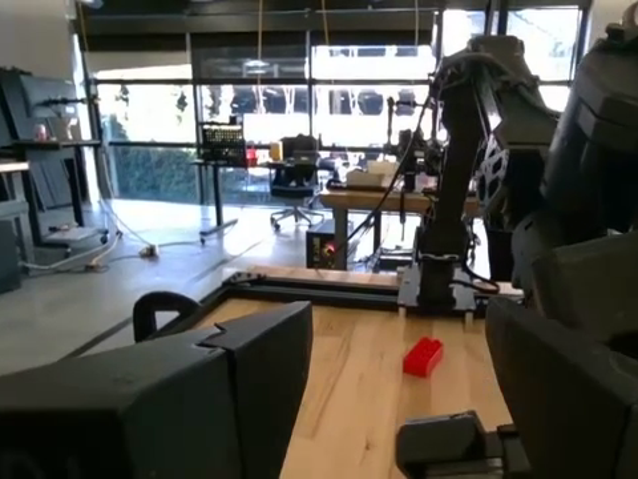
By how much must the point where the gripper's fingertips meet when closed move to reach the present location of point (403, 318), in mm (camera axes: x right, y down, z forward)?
(116, 107, 573)

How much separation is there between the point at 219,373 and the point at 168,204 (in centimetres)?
533.8

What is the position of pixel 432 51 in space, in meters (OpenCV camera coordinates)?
(1.140, -1.880, 4.214)

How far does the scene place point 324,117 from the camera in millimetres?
4542

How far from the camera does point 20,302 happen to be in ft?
9.695

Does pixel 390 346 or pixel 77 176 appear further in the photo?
pixel 77 176

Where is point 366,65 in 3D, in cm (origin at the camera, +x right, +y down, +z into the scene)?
(49.1, -177.4, 438.1)

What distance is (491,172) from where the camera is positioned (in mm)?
263

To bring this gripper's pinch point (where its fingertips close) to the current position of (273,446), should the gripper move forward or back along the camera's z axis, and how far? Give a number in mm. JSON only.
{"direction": "back", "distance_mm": 30}

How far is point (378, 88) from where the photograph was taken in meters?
4.361

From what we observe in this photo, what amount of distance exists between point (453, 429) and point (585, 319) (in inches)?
2.53

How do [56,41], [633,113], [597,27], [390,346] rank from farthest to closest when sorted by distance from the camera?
[56,41] → [597,27] → [390,346] → [633,113]

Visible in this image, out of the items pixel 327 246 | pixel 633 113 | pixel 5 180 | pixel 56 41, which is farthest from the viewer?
pixel 56 41

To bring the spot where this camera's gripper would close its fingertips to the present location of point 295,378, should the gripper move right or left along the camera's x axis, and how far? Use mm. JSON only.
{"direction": "left", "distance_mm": 25}

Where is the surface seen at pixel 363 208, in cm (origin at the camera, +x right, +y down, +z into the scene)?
(21.2, -14.5, 199.7)

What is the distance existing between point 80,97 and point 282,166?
8.373 feet

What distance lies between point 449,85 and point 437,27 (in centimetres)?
431.2

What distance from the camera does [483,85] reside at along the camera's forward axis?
0.360 metres

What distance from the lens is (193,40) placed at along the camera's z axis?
4.753 metres

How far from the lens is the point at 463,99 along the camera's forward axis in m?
0.464

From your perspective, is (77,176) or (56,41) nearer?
(77,176)

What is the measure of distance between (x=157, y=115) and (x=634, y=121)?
5.315 meters

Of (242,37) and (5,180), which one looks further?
(242,37)

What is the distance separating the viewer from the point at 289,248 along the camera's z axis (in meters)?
4.012

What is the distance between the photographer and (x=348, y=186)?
7.064 ft

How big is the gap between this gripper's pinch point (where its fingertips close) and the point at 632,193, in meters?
0.129

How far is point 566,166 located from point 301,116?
4.609 m
